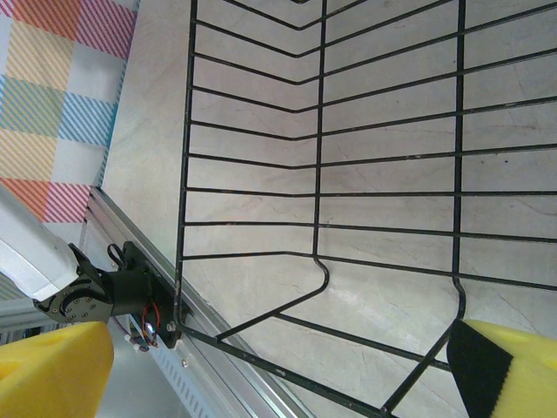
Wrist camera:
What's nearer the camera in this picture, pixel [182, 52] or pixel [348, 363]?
pixel [348, 363]
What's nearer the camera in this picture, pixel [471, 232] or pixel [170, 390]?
pixel [471, 232]
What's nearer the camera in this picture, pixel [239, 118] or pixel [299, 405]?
pixel [299, 405]
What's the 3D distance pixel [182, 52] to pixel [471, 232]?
~0.441 meters
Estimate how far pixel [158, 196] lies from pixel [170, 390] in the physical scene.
~0.277 meters
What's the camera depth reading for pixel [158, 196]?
~0.514 meters
